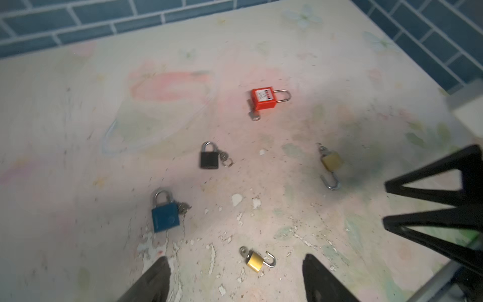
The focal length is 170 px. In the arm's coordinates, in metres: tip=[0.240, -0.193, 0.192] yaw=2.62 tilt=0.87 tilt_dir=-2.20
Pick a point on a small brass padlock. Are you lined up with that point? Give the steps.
Small brass padlock: at (257, 260)
Going straight down, the gripper lands at: (217, 250)
Gap right in the image ≈ 0.059 m
Gap up in the image ≈ -0.013 m
Image right, in the arm's axes = (cos(yaw), sin(yaw)) = (cos(2.62), sin(2.62)) = (-0.867, 0.498)
Image up, in the arm's axes = (-sin(yaw), cos(yaw)) = (-0.498, -0.867)
Move = gap right · image right + gap up · image up = 0.059 · (-0.867, 0.498) + (-0.013) · (-0.498, -0.867) = (-0.045, 0.041) m
New position = tip + move = (0.240, -0.193) + (-0.045, 0.041) = (0.195, -0.152) m
Distance to move = √((-0.045)² + 0.041²) = 0.061 m
Lined up (within 0.02 m)? 0.061 ≥ 0.02, so no
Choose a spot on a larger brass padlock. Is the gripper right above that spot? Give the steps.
Larger brass padlock: at (331, 161)
Going straight down, the gripper lands at: (217, 250)
Gap right in the image ≈ 0.213 m
Gap up in the image ≈ 0.142 m
Image right, in the arm's axes = (cos(yaw), sin(yaw)) = (cos(2.62), sin(2.62)) = (-0.867, 0.498)
Image up, in the arm's axes = (-sin(yaw), cos(yaw)) = (-0.498, -0.867)
Move = gap right · image right + gap up · image up = 0.213 · (-0.867, 0.498) + 0.142 · (-0.498, -0.867) = (-0.255, -0.017) m
New position = tip + move = (0.240, -0.193) + (-0.255, -0.017) = (-0.015, -0.210) m
Distance to move = √((-0.255)² + (-0.017)²) = 0.256 m
Lined up (within 0.02 m)? 0.256 ≥ 0.02, so no
